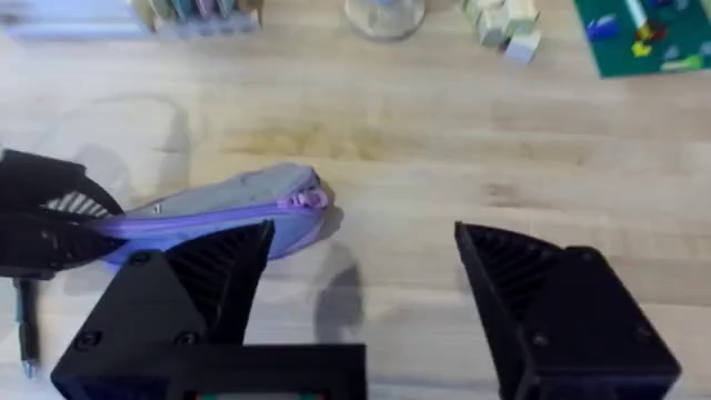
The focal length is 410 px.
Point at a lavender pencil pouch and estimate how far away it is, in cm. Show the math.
Pixel: (278, 193)
Edges: (108, 261), (326, 195)
Apparent size = √((326 − 108)² + (261 − 195)²) = 228 px
Real size ≈ 20.3 cm
Depth = focal length × real size ÷ apparent size = 410 × 20.3 ÷ 228 = 36.5 cm
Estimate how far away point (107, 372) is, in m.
0.099
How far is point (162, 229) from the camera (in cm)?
32.2
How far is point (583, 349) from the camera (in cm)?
10.3
